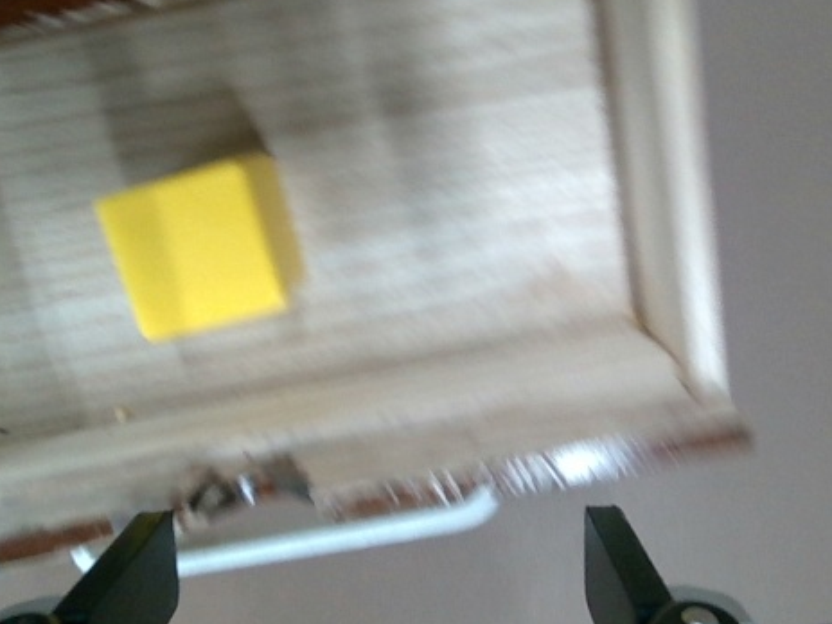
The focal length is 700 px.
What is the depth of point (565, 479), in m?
0.217
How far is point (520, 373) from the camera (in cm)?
25.8
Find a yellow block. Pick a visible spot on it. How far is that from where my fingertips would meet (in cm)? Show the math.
Where the fingertips would meet: pixel (380, 520), depth ≈ 16.4 cm
Yellow block: pixel (203, 247), depth ≈ 22.2 cm
Forward = object depth - fingertip depth = 22.2 - 16.4 = 5.8 cm
Right of the fingertips ≈ -6.0 cm
Down from the fingertips ≈ -6.6 cm
Straight-line distance = sqrt(forward^2 + right^2 + down^2) = sqrt(5.8^2 + (-6.0)^2 + (-6.6)^2) = 10.6 cm
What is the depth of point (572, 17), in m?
0.252
